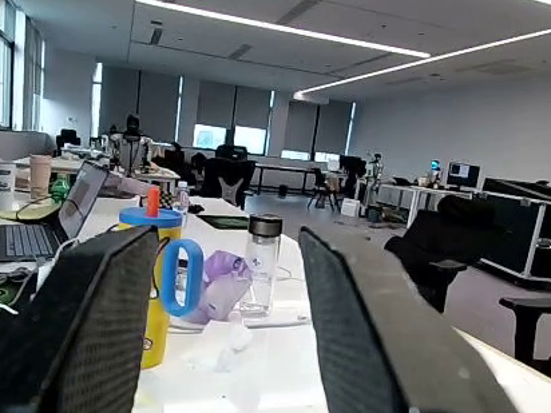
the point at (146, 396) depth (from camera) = 46.4 centimetres
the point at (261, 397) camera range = 50.2 centimetres
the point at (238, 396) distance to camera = 49.7 centimetres
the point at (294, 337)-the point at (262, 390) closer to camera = The point at (262, 390)
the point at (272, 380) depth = 54.4 centimetres
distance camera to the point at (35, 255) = 86.2 centimetres
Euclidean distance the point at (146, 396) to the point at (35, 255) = 57.0 centimetres
